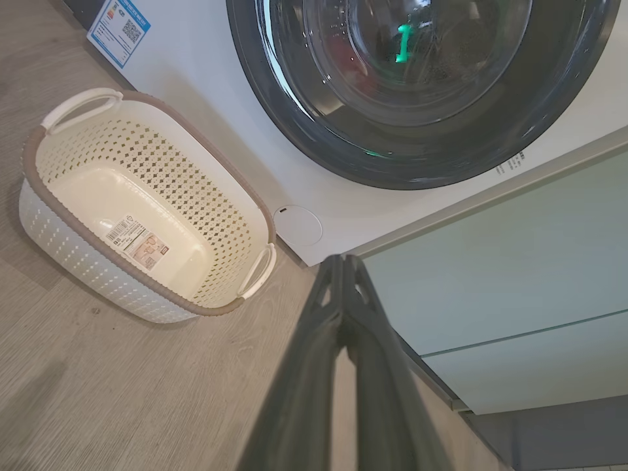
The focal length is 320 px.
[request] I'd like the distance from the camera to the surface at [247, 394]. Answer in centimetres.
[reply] 56.7 centimetres
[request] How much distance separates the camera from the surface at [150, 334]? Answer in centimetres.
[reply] 49.2 centimetres
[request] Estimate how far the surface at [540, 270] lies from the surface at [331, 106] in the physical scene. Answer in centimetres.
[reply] 52.7 centimetres
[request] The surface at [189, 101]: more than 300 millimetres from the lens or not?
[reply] yes
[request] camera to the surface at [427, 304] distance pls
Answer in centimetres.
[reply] 76.0 centimetres
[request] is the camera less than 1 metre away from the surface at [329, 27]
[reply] yes
